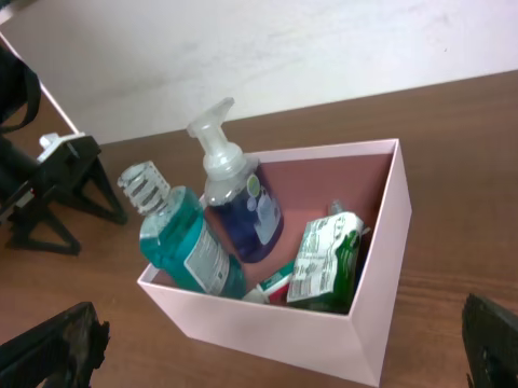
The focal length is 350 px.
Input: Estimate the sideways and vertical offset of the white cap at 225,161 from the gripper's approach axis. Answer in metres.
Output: It's 0.043 m left and 0.044 m down.
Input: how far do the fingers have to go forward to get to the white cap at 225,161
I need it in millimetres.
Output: I'd say 256 mm.
